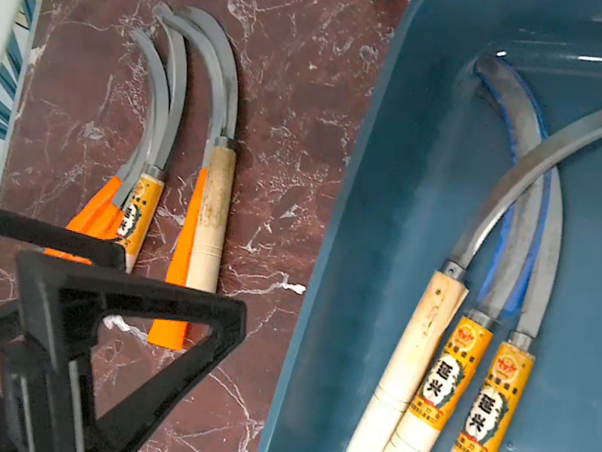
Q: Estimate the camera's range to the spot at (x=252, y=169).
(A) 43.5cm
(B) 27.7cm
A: A
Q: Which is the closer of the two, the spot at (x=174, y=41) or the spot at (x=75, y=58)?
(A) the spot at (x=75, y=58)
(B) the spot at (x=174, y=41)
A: B
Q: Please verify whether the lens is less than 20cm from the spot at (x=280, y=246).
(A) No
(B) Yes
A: A
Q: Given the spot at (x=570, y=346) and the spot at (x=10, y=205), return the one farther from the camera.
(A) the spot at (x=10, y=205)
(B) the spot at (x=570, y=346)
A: A
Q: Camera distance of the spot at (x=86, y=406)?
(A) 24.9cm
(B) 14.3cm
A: B
